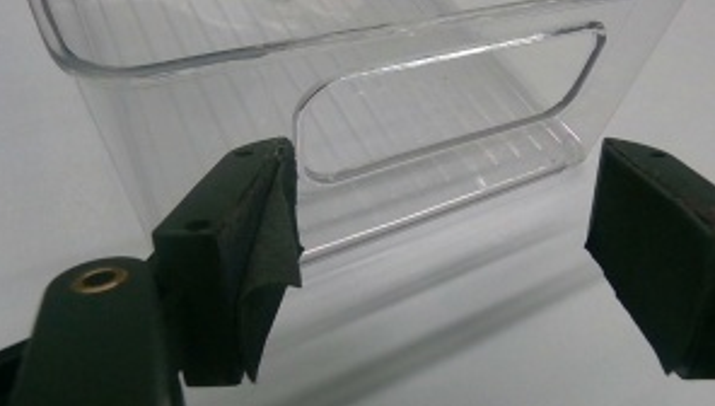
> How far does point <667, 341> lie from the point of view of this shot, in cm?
Approx. 8.4 centimetres
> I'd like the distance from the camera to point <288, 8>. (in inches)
Approx. 9.2 inches
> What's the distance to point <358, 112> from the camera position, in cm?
Approx. 20.0 centimetres
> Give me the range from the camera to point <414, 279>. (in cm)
Approx. 16.0 centimetres
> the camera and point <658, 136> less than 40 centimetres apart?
Yes
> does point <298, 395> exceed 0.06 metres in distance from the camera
Yes
